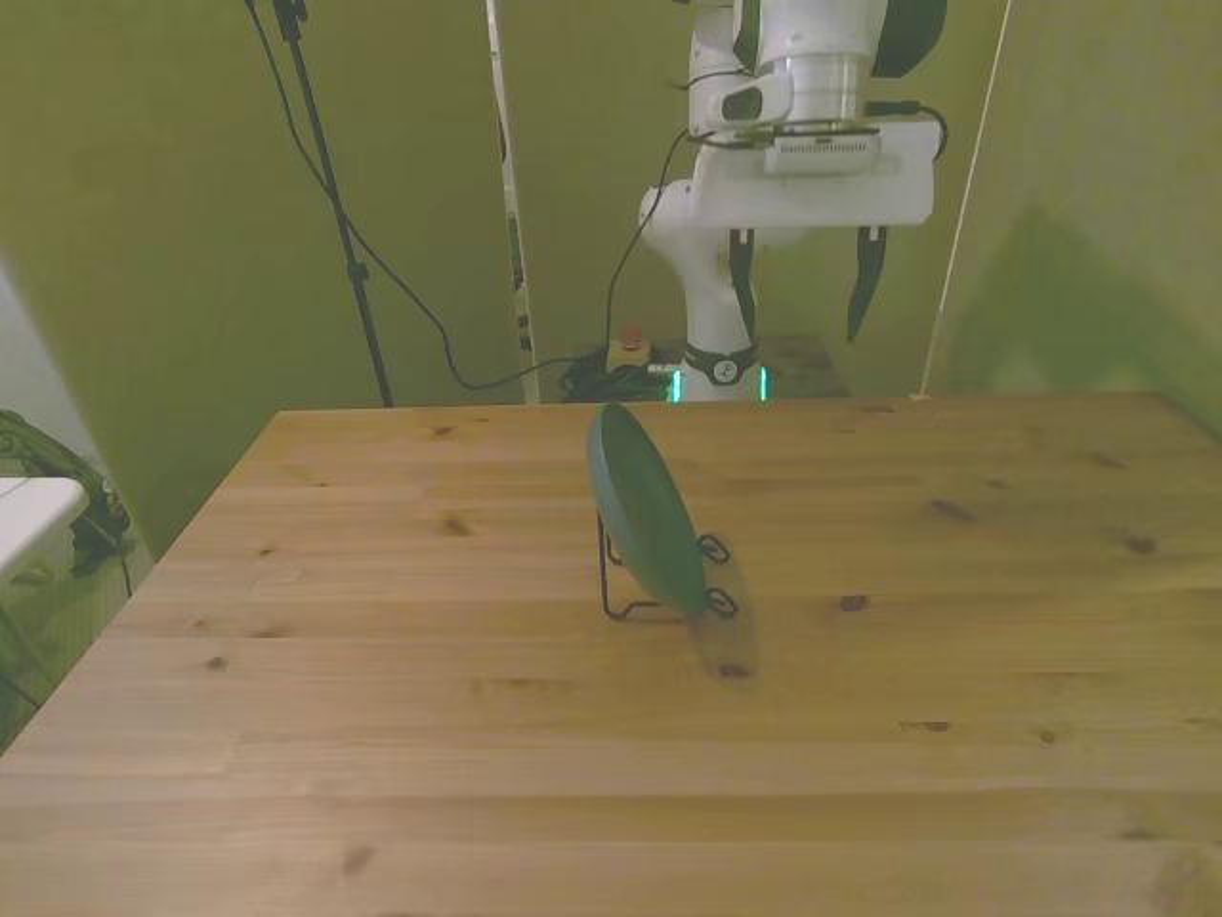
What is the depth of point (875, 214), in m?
0.61
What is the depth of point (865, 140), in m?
0.59
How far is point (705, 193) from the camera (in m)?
0.62
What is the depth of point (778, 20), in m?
0.57
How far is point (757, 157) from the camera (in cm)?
61.1
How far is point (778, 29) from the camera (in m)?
0.57
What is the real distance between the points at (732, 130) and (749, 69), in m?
0.12
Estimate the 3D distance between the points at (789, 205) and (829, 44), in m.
0.12
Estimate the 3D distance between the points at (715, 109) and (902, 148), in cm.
15.3
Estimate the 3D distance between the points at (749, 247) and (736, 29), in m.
0.19
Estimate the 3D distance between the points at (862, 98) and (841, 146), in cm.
3.6
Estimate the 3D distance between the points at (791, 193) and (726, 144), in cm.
6.7
